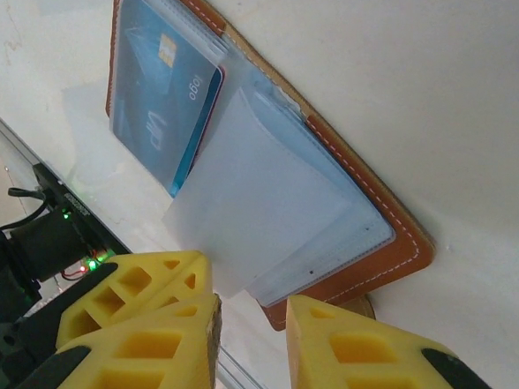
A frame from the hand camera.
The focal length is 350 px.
How far is it, along the gripper's heading, from the fingertips to the blue credit card at (167,85)? A rough figure will do. 8 cm
how far up or down should you move the gripper, in its own frame, to line up on the blue credit card at (167,85)? A rough figure will do. 5 cm up
Would you say the blue credit card at (167,85) is left or right of the gripper? left
